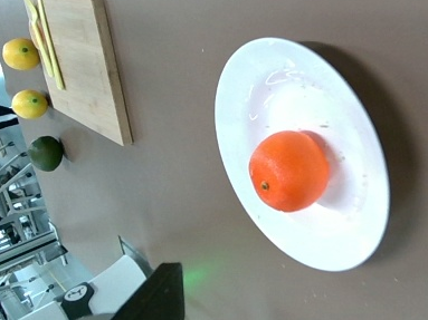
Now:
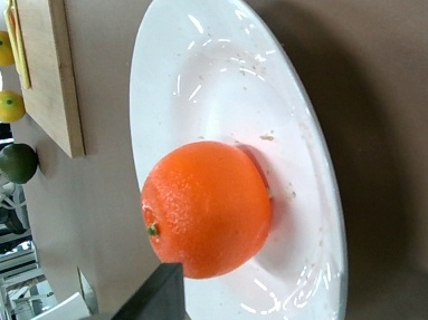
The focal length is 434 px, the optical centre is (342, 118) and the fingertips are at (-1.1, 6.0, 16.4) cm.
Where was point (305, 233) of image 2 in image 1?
[351, 180]
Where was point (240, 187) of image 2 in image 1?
[314, 157]
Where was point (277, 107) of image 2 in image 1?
[331, 108]
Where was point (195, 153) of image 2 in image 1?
[284, 138]
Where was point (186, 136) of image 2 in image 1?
[258, 127]
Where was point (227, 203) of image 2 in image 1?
[309, 166]
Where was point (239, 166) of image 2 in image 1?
[310, 144]
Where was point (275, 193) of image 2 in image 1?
[330, 158]
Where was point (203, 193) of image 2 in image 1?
[296, 162]
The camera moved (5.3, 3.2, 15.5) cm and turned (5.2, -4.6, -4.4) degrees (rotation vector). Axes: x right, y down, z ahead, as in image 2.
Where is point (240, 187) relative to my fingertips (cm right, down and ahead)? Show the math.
In image 1: (314, 157)
Lens distortion: small
With the camera's turn undone = (314, 157) rotated by (-5.2, 4.6, 4.4) degrees = (344, 196)
Shift in x = 344 - 240 = 104 px
Pixels from centre = 344 - 342 = 2 px
Depth = (focal length × move right - pixels from centre × move ahead) / shift = (434 × 5.3 - 2 × 15.5) / 104 = (2300.2 - 31) / 104 = 2269.2 / 104 = 21.8 cm
Right of the camera = (x - centre x) × depth / focal length = (240 - 342) × 21.8 / 434 = -5.1 cm
Down from the camera = (y - centre y) × depth / focal length = (187 - 118) × 21.8 / 434 = 3.5 cm
From the fingertips = (right, down, depth) - fingertips = (-5.1, 3.5, 21.8) - (-1.1, 6.0, 16.4) = (-4.0, -2.5, 5.4) cm
Between the fingers? no
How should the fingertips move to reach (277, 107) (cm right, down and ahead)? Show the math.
In image 1: (331, 108)
Lens distortion: small
With the camera's turn undone = (331, 108) rotated by (-5.2, 4.6, 4.4) degrees = (365, 148)
Shift in x = 365 - 277 = 88 px
Pixels from centre = 365 - 342 = 23 px
Depth = (focal length × move right - pixels from centre × move ahead) / shift = (434 × 5.3 - 23 × 15.5) / 88 = (2300.2 - 356.5) / 88 = 1943.7 / 88 = 22.1 cm
Right of the camera = (x - centre x) × depth / focal length = (277 - 342) × 22.1 / 434 = -3.3 cm
Down from the camera = (y - centre y) × depth / focal length = (107 - 118) × 22.1 / 434 = -0.6 cm
From the fingertips = (right, down, depth) - fingertips = (-3.3, -0.6, 22.1) - (-1.1, 6.0, 16.4) = (-2.2, -6.6, 5.7) cm
Between the fingers? no
